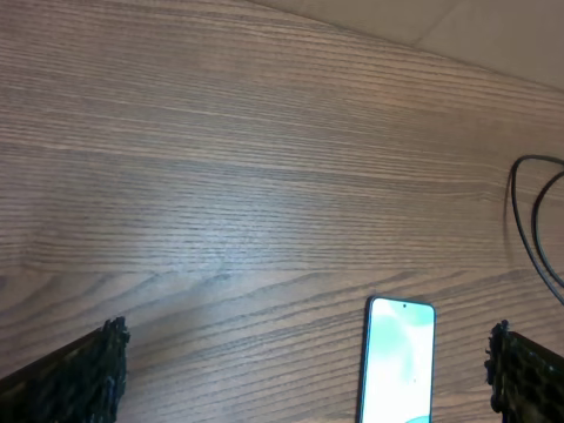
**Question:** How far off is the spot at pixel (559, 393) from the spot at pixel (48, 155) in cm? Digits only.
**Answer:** 31.9

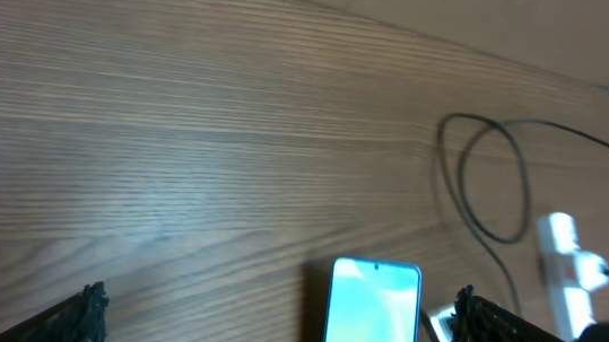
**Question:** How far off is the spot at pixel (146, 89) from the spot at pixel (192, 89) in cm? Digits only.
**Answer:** 4.1

